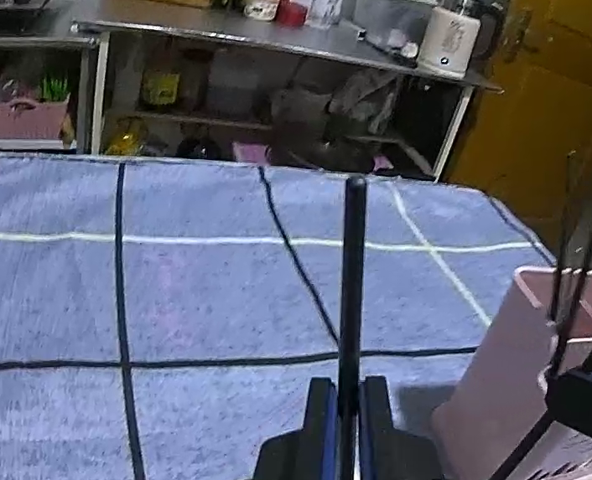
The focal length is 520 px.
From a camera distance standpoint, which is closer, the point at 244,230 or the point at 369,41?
the point at 244,230

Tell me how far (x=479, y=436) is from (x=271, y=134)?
1373mm

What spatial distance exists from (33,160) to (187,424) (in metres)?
0.369

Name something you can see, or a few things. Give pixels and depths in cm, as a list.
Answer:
- table (17, 321): 34.1 cm
- black chopstick (350, 321): 10.9 cm

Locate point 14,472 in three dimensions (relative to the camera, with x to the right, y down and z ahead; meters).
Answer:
(-0.168, 0.132, 0.248)

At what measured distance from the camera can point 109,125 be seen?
1.455 metres

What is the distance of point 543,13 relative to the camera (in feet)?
4.552

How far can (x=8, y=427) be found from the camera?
27.0 cm

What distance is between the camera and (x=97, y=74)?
109.9 centimetres

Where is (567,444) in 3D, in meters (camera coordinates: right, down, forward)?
(0.158, 0.121, 0.257)

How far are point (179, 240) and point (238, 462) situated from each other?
23.3 centimetres

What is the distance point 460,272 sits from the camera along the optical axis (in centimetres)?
53.3

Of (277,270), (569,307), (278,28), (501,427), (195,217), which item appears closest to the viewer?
(569,307)

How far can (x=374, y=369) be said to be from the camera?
1.254 feet

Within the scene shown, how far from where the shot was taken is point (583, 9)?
1.403 m

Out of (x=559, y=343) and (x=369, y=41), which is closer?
(x=559, y=343)

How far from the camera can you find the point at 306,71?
5.379 feet

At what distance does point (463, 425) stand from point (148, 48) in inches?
53.88
